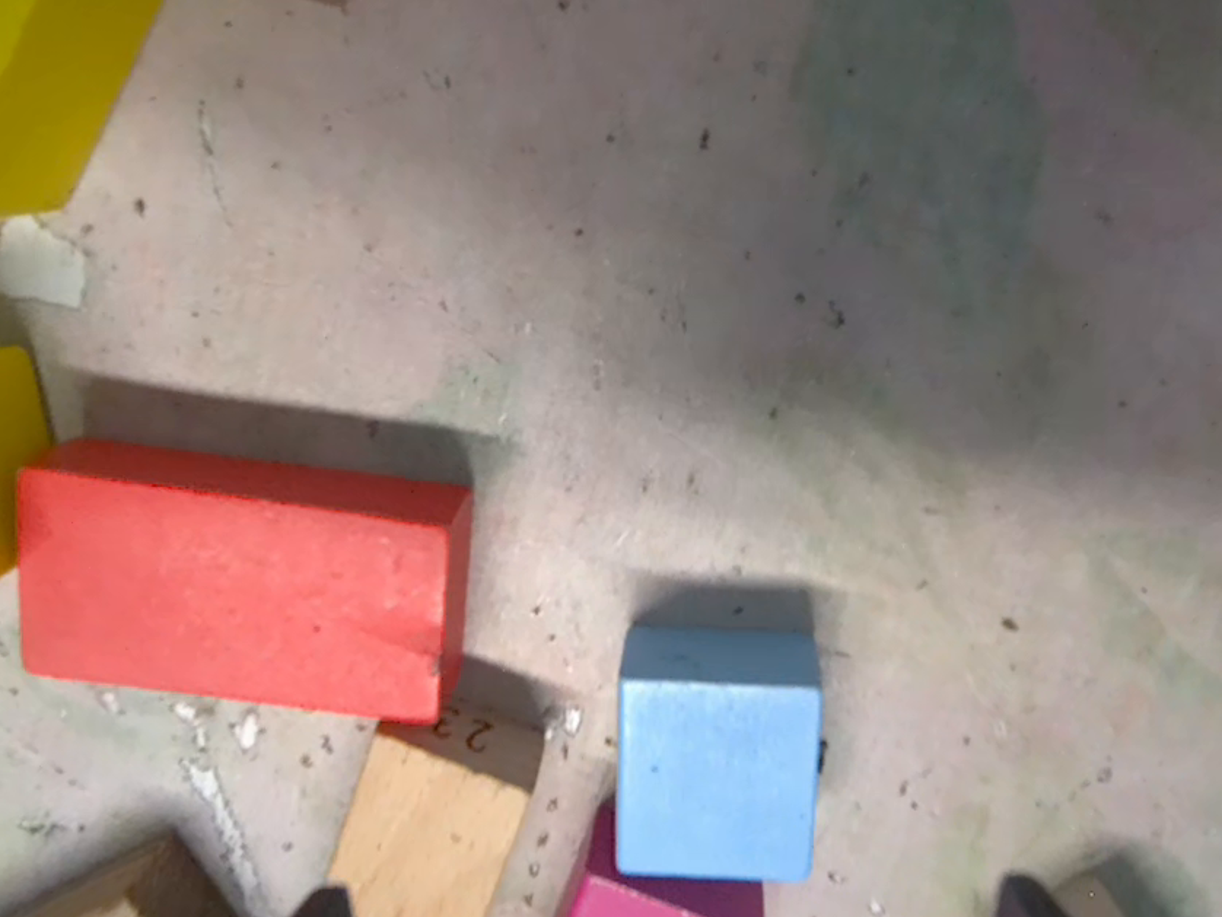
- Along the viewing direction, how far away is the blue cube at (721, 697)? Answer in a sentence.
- From the lens, the blue cube at (721, 697) is about 5.4 in away.
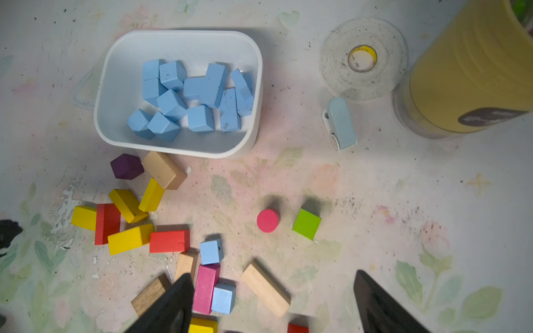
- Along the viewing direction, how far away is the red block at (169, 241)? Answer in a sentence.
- From the lens, the red block at (169, 241) is about 11.5 in away.
